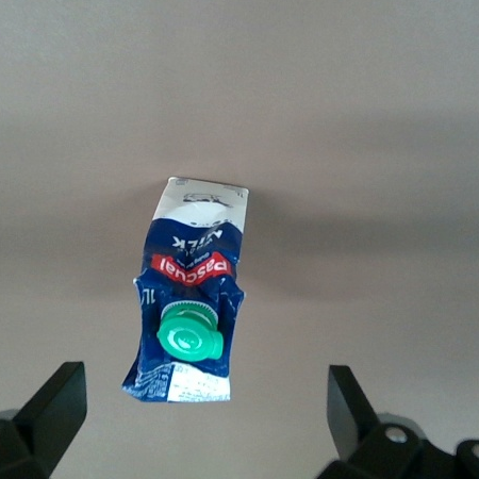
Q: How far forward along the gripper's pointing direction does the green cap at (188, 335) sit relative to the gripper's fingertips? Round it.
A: 5 cm more.
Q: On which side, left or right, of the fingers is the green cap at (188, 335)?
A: Left, no doubt.
